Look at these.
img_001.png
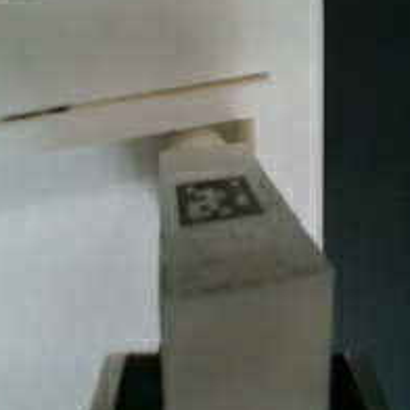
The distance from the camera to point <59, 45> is 100 millimeters.
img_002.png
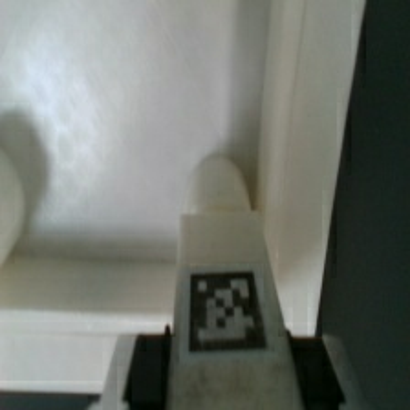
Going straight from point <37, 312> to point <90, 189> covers 39 millimeters.
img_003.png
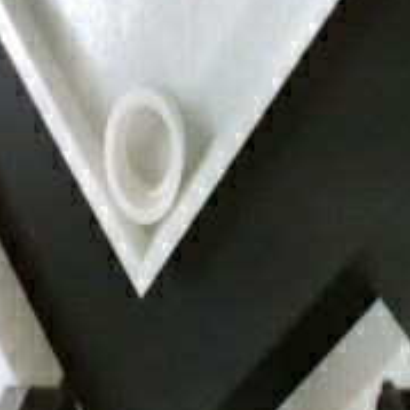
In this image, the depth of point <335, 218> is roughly 182 millimeters.
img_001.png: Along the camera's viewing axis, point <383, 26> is 145 millimeters out.
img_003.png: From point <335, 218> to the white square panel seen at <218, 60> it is 73 millimeters.
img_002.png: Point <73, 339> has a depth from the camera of 135 millimeters.
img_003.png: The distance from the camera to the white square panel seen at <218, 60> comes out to 172 millimeters.
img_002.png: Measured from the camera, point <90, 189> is 143 millimeters away.
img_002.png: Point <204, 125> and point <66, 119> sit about 64 millimeters from each other.
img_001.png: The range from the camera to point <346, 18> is 141 millimeters.
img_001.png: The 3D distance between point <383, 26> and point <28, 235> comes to 158 millimeters.
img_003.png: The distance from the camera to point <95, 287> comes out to 187 millimeters.
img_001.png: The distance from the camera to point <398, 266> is 167 millimeters.
